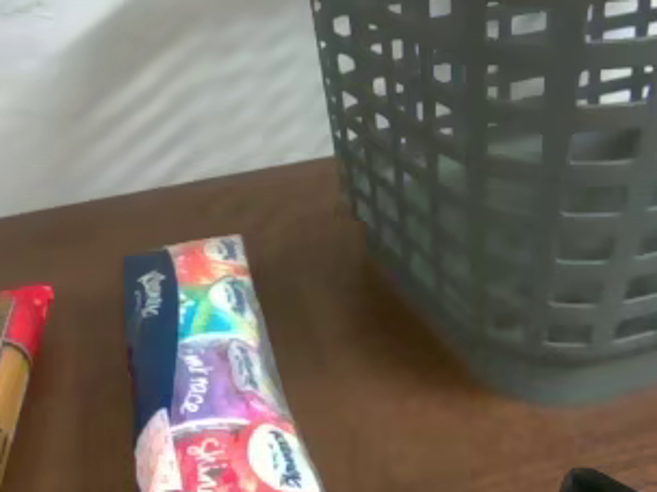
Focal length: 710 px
Tell me how far it is between the tissue pack located at (215, 441) and the spot at pixel (506, 5).

19.1 cm.

Tell me how far it is between the spot at pixel (421, 109) and the spot at pixel (575, 76).

9.7 cm.

Tell me how far it is between the spot at pixel (430, 464) and the spot at pixel (118, 74).

39.6 cm.

Tell me how far it is between the spot at pixel (183, 484) and the spot at pixel (187, 133).

40.6 cm.

the depth at the spot at pixel (118, 74)?

56.0 cm.

Camera-to-spot at pixel (575, 76) range?

25.3 cm.

